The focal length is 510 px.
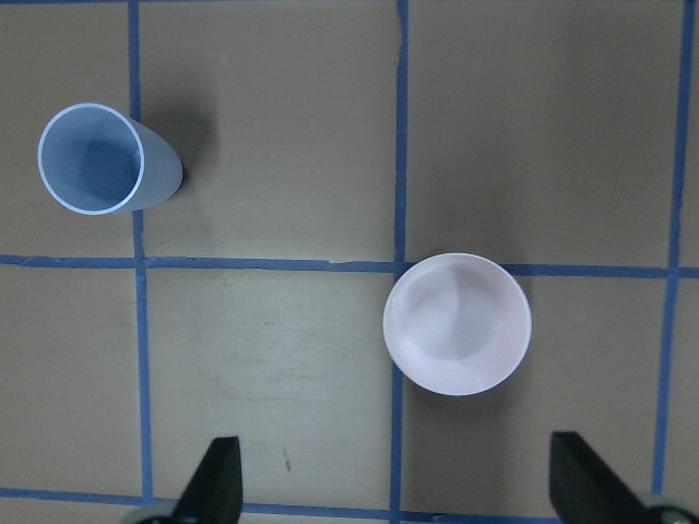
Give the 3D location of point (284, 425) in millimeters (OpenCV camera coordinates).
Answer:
(-64, 153, 482)

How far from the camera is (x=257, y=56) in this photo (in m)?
0.450

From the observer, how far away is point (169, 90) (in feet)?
1.501

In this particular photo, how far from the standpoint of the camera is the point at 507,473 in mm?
475

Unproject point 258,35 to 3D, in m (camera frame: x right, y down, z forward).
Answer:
(-0.083, -0.203, 0.448)

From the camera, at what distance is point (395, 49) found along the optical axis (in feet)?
1.455

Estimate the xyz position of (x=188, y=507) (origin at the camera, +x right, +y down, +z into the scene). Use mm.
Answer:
(-36, 53, 111)

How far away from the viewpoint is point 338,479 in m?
0.484

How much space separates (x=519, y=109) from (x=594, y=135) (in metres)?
0.070

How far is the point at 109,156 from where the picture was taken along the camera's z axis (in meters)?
0.439

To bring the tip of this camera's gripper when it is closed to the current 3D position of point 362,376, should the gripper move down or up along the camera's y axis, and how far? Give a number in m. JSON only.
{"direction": "down", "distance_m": 0.047}

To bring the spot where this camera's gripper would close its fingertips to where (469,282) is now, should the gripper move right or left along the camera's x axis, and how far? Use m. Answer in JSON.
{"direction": "right", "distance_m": 0.092}

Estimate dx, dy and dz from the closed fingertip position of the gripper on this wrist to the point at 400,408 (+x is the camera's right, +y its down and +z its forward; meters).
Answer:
(0.032, 0.078, 0.314)

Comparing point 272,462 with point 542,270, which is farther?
point 272,462

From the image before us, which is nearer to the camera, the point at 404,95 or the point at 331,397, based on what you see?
the point at 404,95

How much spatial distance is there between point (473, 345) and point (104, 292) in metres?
0.348

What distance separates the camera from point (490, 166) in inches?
17.67

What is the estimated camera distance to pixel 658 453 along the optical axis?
46.6 centimetres

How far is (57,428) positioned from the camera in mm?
494

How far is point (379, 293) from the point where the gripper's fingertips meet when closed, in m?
0.307

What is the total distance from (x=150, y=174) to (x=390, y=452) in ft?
1.066

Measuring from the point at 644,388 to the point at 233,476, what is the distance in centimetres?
44.4

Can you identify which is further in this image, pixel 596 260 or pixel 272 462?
pixel 272 462

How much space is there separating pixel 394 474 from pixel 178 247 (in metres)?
0.295

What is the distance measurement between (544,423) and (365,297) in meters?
0.203
